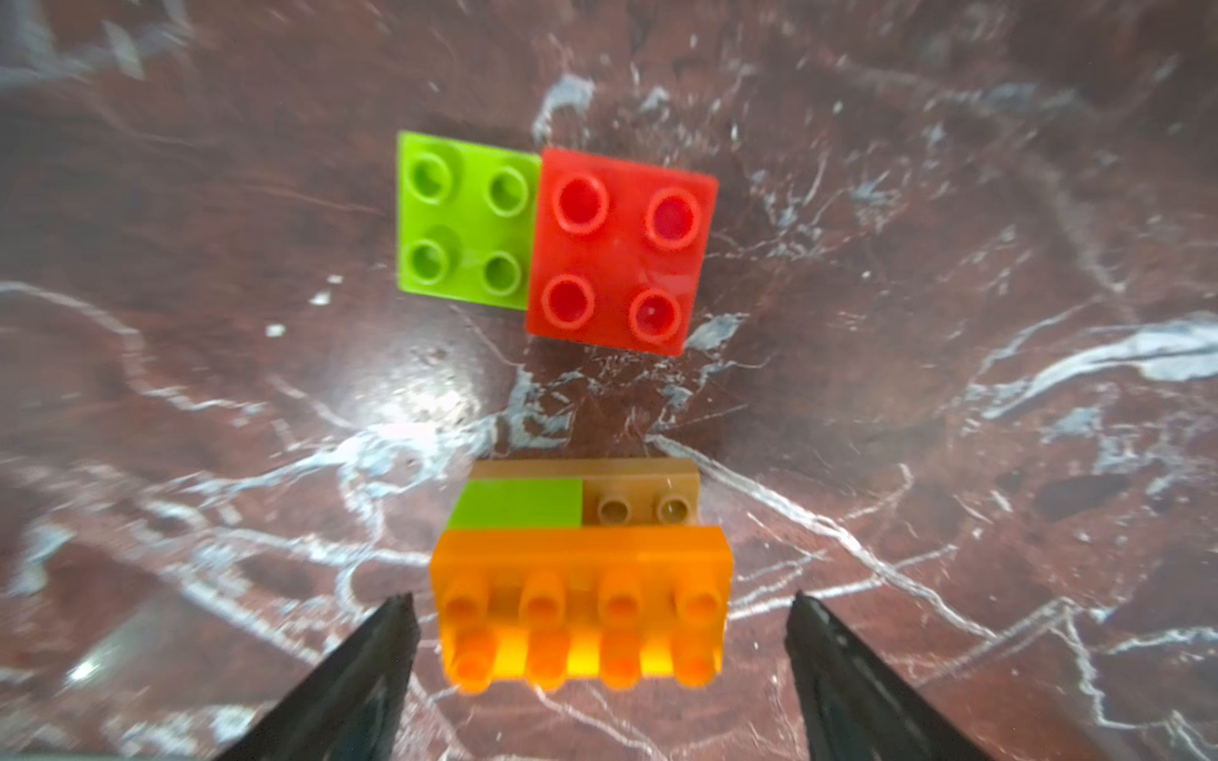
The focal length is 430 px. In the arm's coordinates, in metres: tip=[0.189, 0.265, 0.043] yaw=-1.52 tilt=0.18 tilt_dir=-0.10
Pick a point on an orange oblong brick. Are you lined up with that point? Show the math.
Orange oblong brick: at (580, 561)
Where the gripper would land: (601, 617)
Gap right in the picture ≈ -0.004 m
Gap up in the picture ≈ 0.015 m
Picture right, in the arm's axes = (cos(yaw), sin(yaw)) = (cos(-1.52), sin(-1.52)) = (0.051, -0.999)
Picture up, in the arm's axes = (-sin(yaw), cos(yaw)) = (0.999, 0.051)
Move = gap right * picture right + gap up * picture up = -0.004 * (0.051, -0.999) + 0.015 * (0.999, 0.051) = (0.015, 0.005) m
Goal = tip + move = (0.189, 0.265) + (0.015, 0.005) = (0.204, 0.270) m
Length of the move = sqrt(0.015^2 + 0.005^2) = 0.016 m
Lined up (within 0.02 m)? 0.016 < 0.02, so yes
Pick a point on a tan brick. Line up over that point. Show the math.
Tan brick: at (643, 507)
Where the gripper would land: (601, 617)
Gap right in the picture ≈ 0.012 m
Gap up in the picture ≈ 0.011 m
Picture right, in the arm's axes = (cos(yaw), sin(yaw)) = (cos(-1.52), sin(-1.52)) = (0.051, -0.999)
Picture up, in the arm's axes = (-sin(yaw), cos(yaw)) = (0.999, 0.051)
Move = gap right * picture right + gap up * picture up = 0.012 * (0.051, -0.999) + 0.011 * (0.999, 0.051) = (0.012, -0.011) m
Goal = tip + move = (0.189, 0.265) + (0.012, -0.011) = (0.201, 0.254) m
Length of the move = sqrt(0.012^2 + (-0.011)^2) = 0.016 m
Lined up already (within 0.02 m)? 0.016 < 0.02, so yes
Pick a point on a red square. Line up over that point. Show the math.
Red square: at (624, 250)
Where the gripper would land: (601, 617)
Gap right in the picture ≈ 0.004 m
Gap up in the picture ≈ 0.074 m
Picture right, in the arm's axes = (cos(yaw), sin(yaw)) = (cos(-1.52), sin(-1.52)) = (0.051, -0.999)
Picture up, in the arm's axes = (-sin(yaw), cos(yaw)) = (0.999, 0.051)
Move = gap right * picture right + gap up * picture up = 0.004 * (0.051, -0.999) + 0.074 * (0.999, 0.051) = (0.074, 0.000) m
Goal = tip + move = (0.189, 0.265) + (0.074, 0.000) = (0.263, 0.265) m
Length of the move = sqrt(0.074^2 + 0.000^2) = 0.074 m
Lined up already (within 0.02 m)? 0.074 >= 0.02, so no
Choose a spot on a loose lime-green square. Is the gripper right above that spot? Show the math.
Loose lime-green square: at (460, 218)
Where the gripper would land: (601, 617)
Gap right in the picture ≈ -0.031 m
Gap up in the picture ≈ 0.080 m
Picture right, in the arm's axes = (cos(yaw), sin(yaw)) = (cos(-1.52), sin(-1.52)) = (0.051, -0.999)
Picture up, in the arm's axes = (-sin(yaw), cos(yaw)) = (0.999, 0.051)
Move = gap right * picture right + gap up * picture up = -0.031 * (0.051, -0.999) + 0.080 * (0.999, 0.051) = (0.078, 0.035) m
Goal = tip + move = (0.189, 0.265) + (0.078, 0.035) = (0.267, 0.300) m
Length of the move = sqrt(0.078^2 + 0.035^2) = 0.085 m
Lined up (within 0.02 m)? 0.085 >= 0.02, so no
